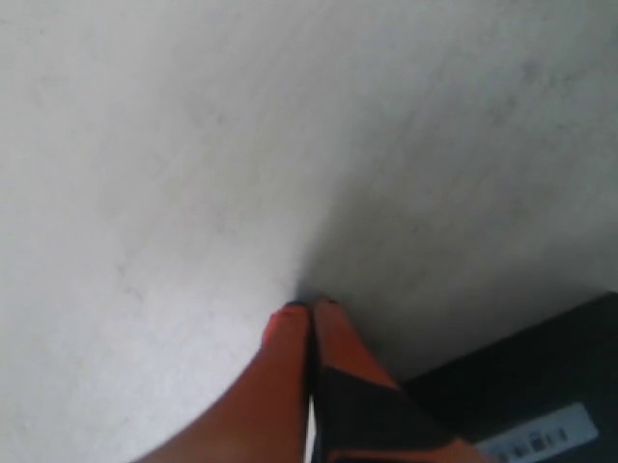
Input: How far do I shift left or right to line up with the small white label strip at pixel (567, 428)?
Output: right: 4.9cm
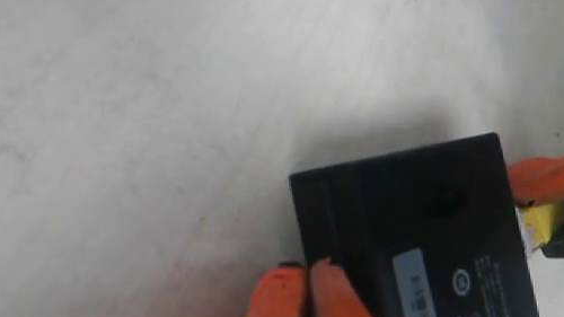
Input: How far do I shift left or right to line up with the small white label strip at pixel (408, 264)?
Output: right: 2.1cm
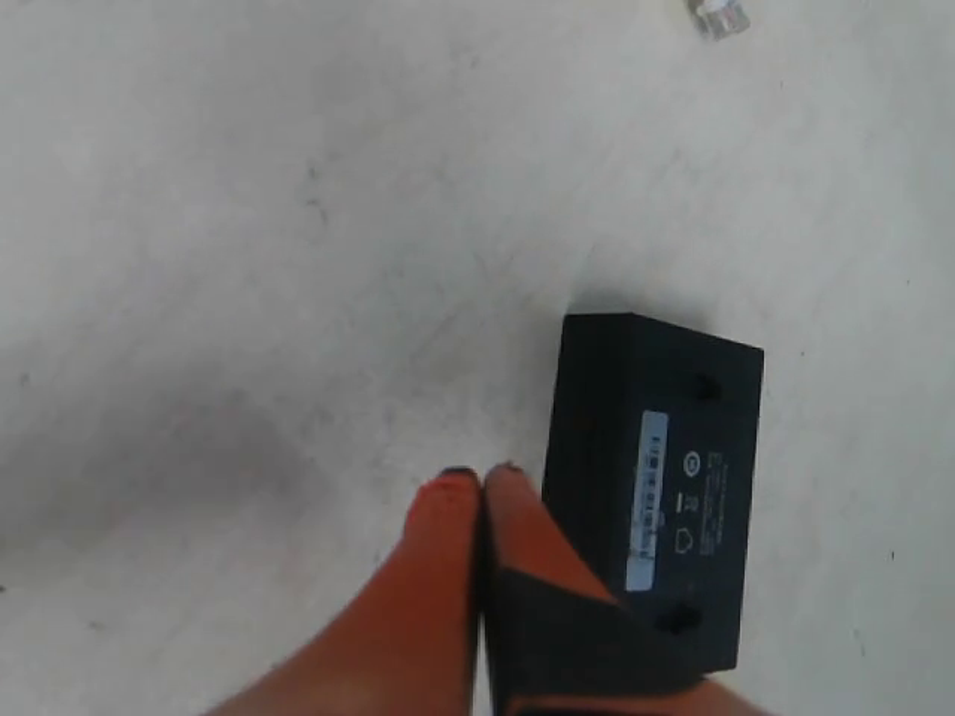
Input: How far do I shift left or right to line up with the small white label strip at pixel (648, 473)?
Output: right: 3.9cm
